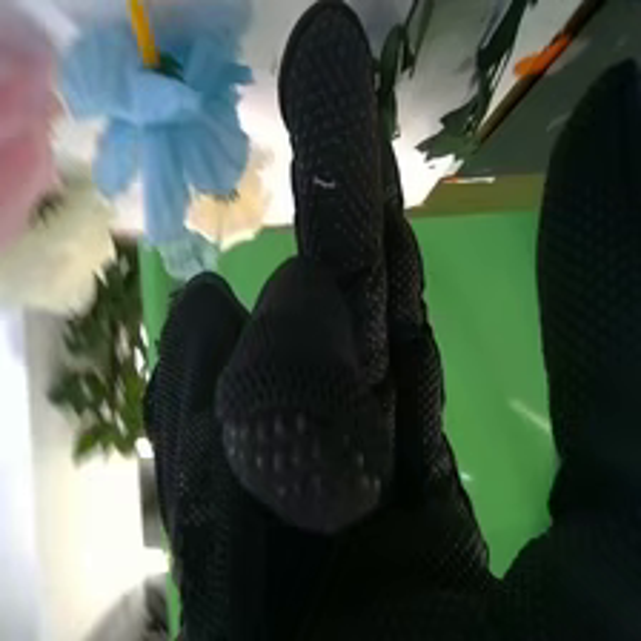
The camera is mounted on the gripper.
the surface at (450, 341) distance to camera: 113 cm
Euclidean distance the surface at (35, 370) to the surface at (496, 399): 287 cm
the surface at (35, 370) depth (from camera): 226 cm
